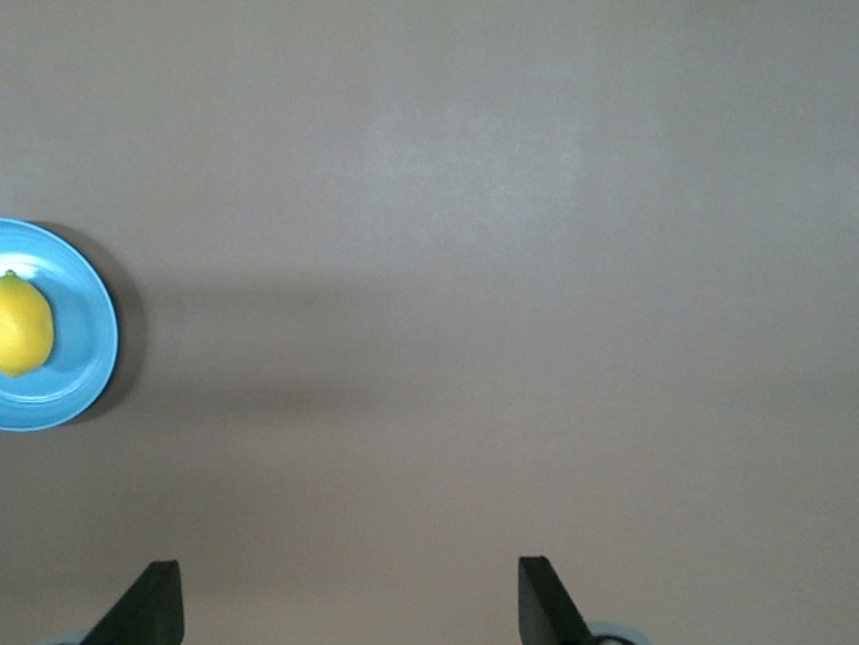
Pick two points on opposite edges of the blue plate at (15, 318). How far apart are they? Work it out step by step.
True span ≈ 19.3 cm
Edge pixels: (15, 221), (15, 429)
Span in the image = 429 - 221 = 208 px
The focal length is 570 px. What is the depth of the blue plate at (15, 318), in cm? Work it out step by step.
Distance from the camera = focal length × true span / span in the image = 570 × 19.3 / 208 = 52.9 cm
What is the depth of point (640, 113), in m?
0.512
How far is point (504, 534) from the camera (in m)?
0.599
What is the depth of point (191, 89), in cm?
49.8
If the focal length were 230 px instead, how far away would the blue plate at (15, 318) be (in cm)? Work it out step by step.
Distance from the camera = focal length × true span / span in the image = 230 × 19.3 / 208 = 21.3 cm
